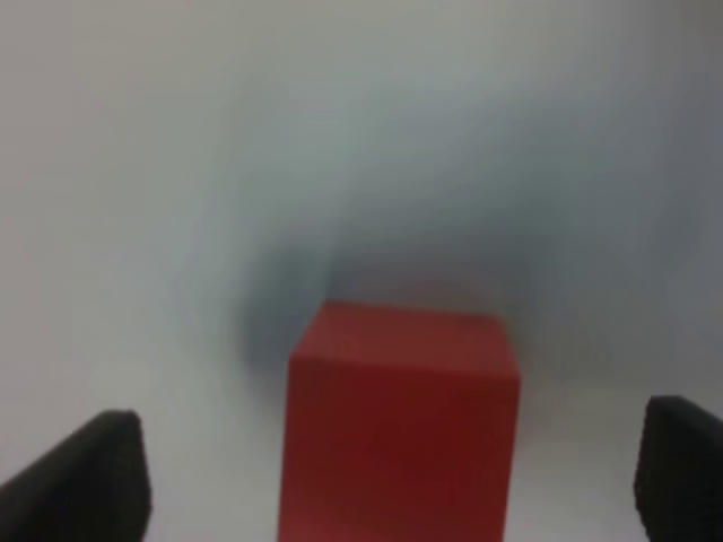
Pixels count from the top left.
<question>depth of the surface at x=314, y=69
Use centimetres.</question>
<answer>Close to 15.0 centimetres.</answer>
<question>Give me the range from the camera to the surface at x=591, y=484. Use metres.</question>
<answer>It's 0.158 metres away.</answer>
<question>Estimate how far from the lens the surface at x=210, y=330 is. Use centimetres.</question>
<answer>Its depth is about 15.9 centimetres.</answer>
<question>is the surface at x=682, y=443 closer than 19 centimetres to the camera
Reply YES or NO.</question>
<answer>YES</answer>
